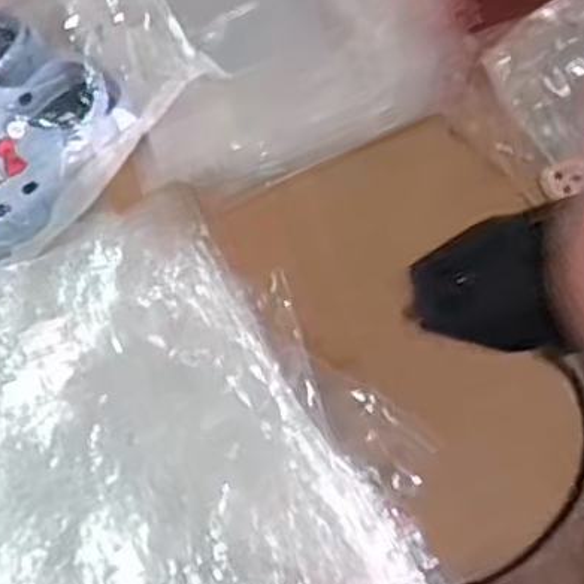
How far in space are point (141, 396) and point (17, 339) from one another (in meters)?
0.115

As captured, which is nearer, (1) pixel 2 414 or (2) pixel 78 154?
(1) pixel 2 414

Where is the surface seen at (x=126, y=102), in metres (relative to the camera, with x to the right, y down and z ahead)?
(-0.160, -0.180, 0.839)

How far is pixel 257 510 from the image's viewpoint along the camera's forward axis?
670 mm

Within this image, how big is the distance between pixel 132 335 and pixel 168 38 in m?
0.288

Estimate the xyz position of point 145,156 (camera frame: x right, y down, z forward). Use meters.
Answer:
(-0.146, -0.133, 0.866)

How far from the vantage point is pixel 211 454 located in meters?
0.689

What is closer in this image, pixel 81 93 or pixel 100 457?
pixel 100 457

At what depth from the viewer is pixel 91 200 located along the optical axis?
32.80 inches

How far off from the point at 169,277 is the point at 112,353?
0.080 m

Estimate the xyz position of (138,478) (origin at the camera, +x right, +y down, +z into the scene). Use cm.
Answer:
(-12.2, 14.7, 68.3)

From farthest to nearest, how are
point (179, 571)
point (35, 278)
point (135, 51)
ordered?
1. point (135, 51)
2. point (35, 278)
3. point (179, 571)

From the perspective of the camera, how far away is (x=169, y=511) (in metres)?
0.673

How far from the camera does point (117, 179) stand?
33.60 inches

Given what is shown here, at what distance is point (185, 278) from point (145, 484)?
0.566 ft

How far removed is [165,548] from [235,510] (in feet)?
0.200

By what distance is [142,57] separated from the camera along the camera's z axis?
82.5cm

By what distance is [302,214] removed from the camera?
979mm

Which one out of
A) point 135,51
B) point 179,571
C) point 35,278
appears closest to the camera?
point 179,571

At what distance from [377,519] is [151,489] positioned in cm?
17.3

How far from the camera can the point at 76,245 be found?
2.508 ft

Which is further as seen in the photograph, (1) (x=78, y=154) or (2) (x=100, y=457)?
(1) (x=78, y=154)

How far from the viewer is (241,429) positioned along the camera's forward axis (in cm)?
69.1
